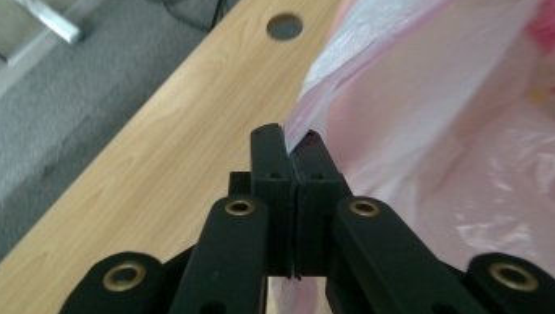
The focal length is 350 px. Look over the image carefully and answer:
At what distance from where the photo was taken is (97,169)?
16.41 inches

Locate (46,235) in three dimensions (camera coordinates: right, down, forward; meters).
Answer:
(-0.269, 0.091, 0.391)

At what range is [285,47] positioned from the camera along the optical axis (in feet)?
1.493

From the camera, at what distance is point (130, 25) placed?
1364 millimetres

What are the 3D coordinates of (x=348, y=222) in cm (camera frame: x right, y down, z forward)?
(1.5, 1.4, 7.5)

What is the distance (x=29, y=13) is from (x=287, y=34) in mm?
1535

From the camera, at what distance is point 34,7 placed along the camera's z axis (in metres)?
1.417

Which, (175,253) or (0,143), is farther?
(0,143)

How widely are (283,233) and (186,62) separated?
422 millimetres

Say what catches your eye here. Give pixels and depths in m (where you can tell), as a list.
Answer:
- film [434, 128]
- tabletop [285, 25]: 0.474 m

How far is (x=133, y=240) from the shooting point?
376 mm

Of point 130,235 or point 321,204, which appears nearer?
point 321,204

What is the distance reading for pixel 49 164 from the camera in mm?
1147

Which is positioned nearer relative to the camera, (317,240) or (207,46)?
(317,240)

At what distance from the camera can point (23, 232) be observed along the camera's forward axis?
41.70 inches

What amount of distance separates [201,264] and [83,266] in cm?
38.3

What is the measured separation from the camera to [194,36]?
1.297m

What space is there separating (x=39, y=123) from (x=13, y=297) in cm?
106.2
